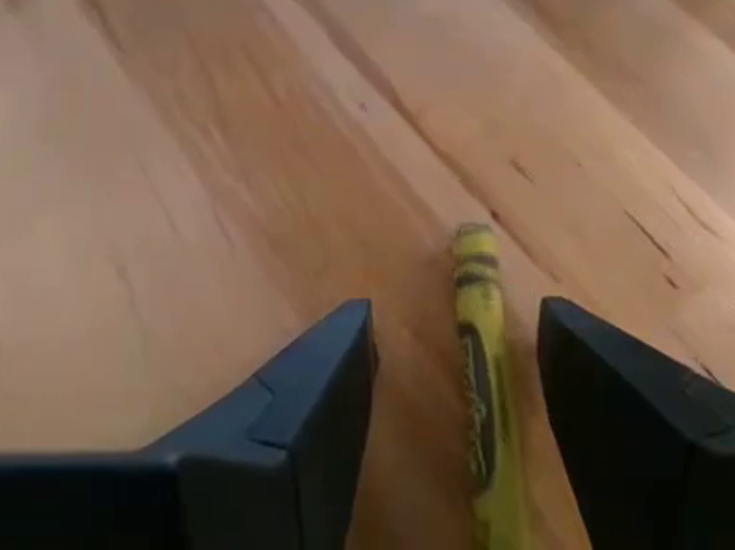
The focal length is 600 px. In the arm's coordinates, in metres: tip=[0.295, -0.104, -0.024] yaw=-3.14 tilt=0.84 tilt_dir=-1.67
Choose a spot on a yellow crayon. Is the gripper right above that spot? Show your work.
Yellow crayon: at (478, 369)
Going straight down, the gripper lands at: (455, 320)
Error right in the image ≈ 0.001 m
Error up in the image ≈ -0.011 m
Image right, in the arm's axes = (cos(yaw), sin(yaw)) = (cos(-3.14), sin(-3.14)) = (-1.000, -0.002)
Image up, in the arm's axes = (-sin(yaw), cos(yaw)) = (0.002, -1.000)
Move = error right × image right + error up × image up = 0.001 × (-1.000, -0.002) + (-0.011) × (0.002, -1.000) = (-0.001, 0.011) m
Target = tip + move = (0.295, -0.104) + (-0.001, 0.011) = (0.294, -0.093) m
Length of the move = √((-0.001)² + 0.011²) = 0.011 m
Lined up (within 0.02 m)? 0.011 < 0.02, so yes
